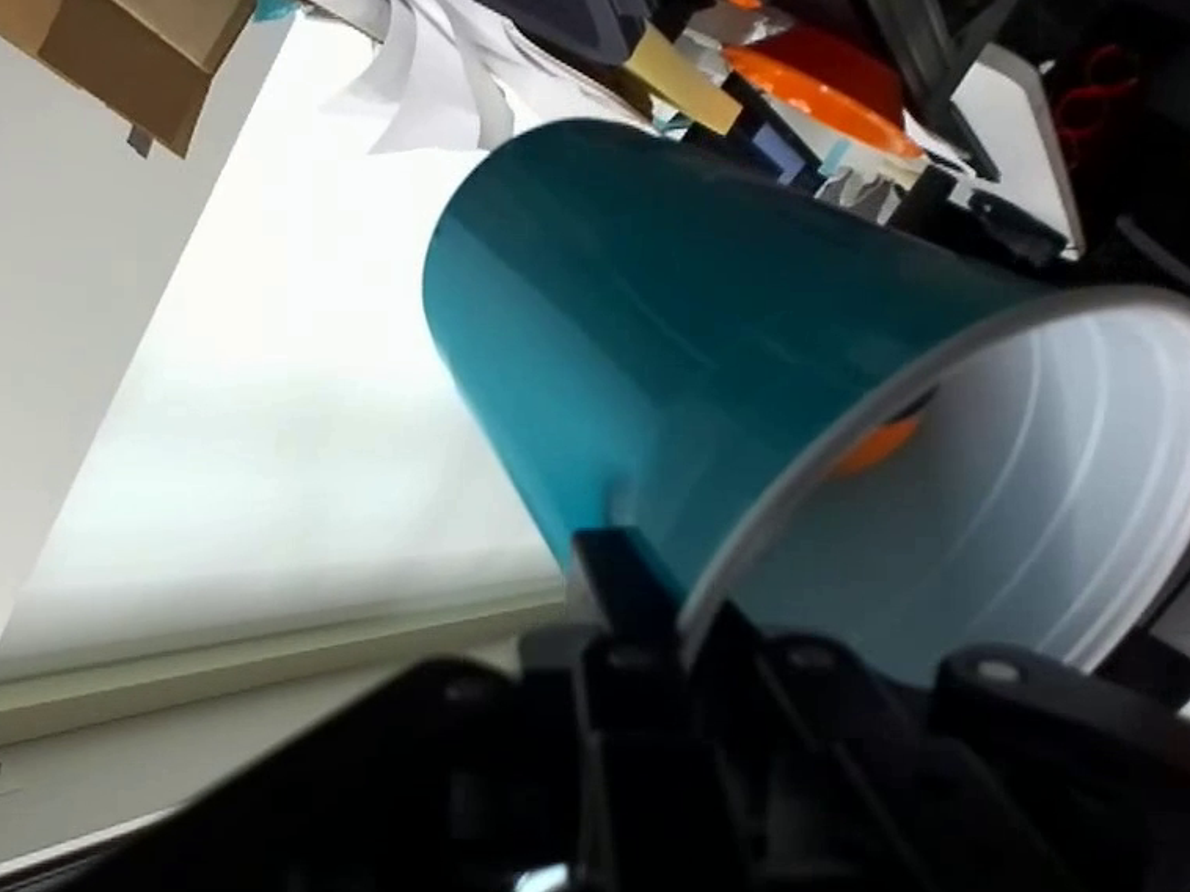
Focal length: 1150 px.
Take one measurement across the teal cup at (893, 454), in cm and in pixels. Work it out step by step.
Real size ≈ 13.2 cm
Opposite edges: (425, 313), (1184, 543)
Size in the image = √((1184 - 425)² + (543 - 313)²) = 793 px
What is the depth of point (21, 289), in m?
1.486
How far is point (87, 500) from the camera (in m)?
2.066
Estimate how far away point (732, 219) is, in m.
0.175
